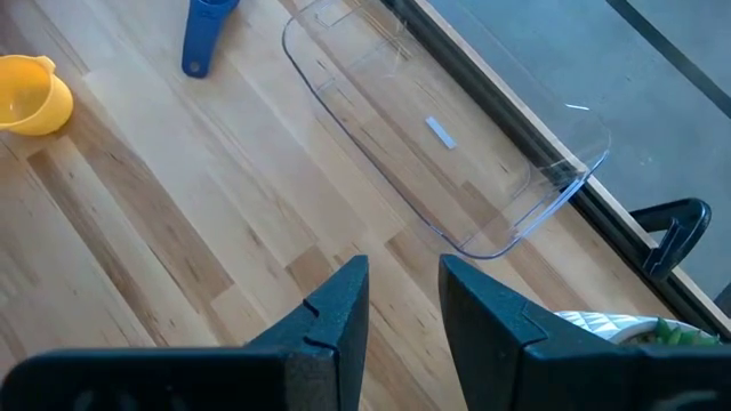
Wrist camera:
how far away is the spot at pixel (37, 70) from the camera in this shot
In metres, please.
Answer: 0.358 metres.
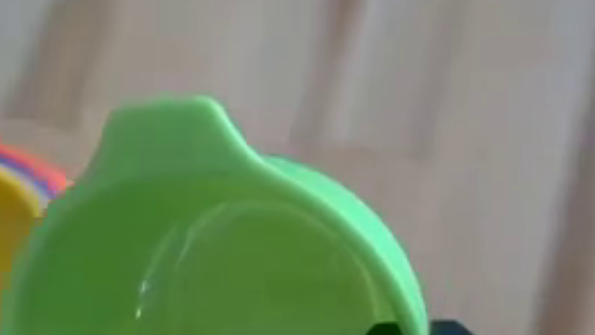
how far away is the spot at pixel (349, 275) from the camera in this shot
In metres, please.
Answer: 0.115 metres.
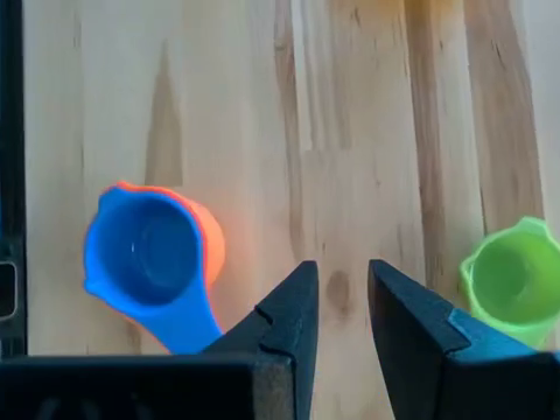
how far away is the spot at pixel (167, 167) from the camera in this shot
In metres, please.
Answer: 0.308 metres.
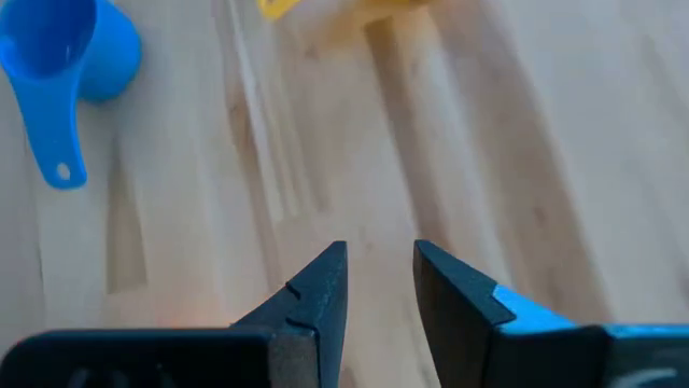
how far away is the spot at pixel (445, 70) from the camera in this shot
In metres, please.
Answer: 0.218 metres.
